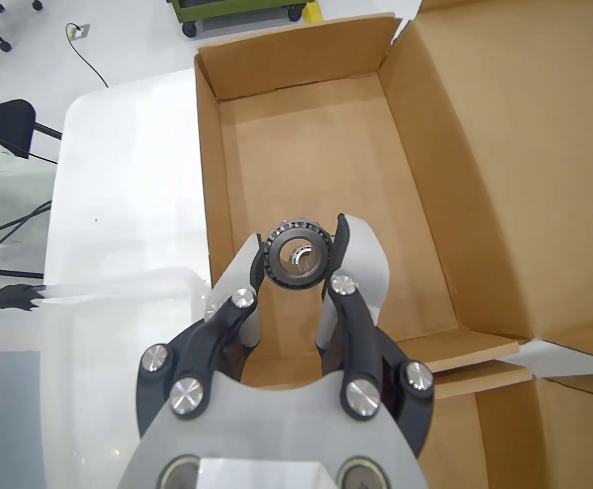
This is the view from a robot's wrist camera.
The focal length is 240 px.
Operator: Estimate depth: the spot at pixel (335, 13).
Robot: 101.5 centimetres
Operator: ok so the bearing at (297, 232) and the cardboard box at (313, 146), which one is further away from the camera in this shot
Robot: the cardboard box
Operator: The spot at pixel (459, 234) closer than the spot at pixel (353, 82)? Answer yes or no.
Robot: yes
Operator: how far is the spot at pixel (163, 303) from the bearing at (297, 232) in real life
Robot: 18.8 centimetres
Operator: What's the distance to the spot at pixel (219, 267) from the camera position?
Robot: 18.7 centimetres
